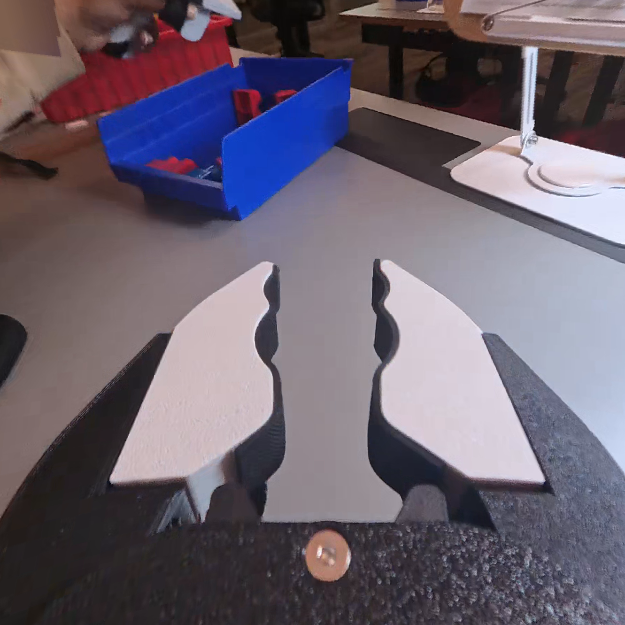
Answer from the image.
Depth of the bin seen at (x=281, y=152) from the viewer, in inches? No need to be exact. Approximately 18 inches.
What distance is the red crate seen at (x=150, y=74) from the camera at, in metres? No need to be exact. Approximately 0.75 metres.
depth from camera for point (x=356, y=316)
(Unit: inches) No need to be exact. Approximately 13 inches.
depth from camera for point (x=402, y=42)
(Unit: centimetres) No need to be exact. Approximately 184 centimetres.
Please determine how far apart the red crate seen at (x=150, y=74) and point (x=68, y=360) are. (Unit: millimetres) Approximately 677 millimetres.
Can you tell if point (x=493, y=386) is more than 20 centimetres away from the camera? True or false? False.
